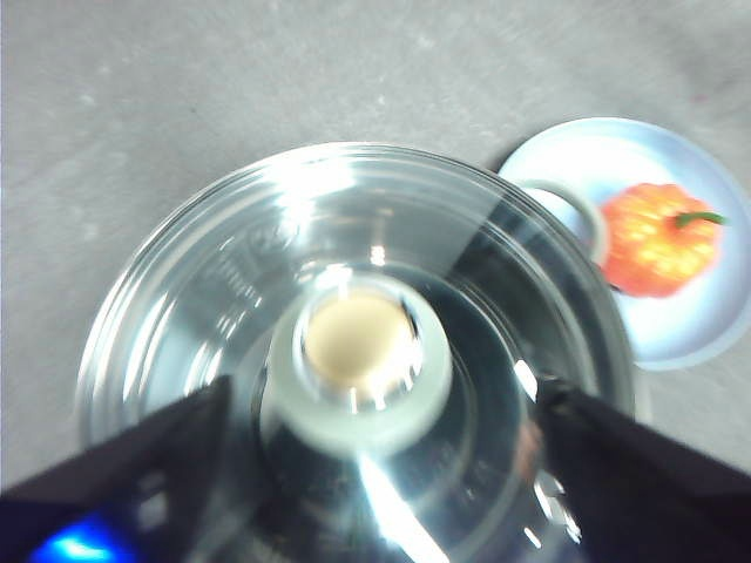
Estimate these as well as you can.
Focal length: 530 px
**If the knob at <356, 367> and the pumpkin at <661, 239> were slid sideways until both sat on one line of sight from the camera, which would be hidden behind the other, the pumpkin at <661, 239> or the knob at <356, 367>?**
The pumpkin

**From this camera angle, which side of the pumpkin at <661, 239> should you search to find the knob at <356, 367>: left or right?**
Left

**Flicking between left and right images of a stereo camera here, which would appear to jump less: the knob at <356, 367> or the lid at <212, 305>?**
The lid

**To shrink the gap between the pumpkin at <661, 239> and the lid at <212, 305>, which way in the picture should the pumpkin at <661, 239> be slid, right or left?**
Left

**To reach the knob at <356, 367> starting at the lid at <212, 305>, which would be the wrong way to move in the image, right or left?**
Left

